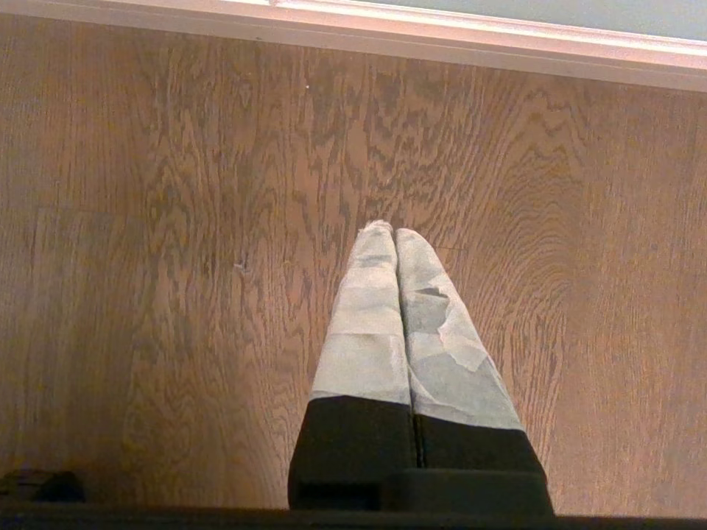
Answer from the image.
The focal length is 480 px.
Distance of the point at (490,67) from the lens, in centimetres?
57.2
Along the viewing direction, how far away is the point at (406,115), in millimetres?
573
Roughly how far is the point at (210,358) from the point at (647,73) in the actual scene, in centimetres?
61.9
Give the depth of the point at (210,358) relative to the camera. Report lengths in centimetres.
57.7
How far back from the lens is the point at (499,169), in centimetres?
58.0
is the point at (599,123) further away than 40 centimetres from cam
yep
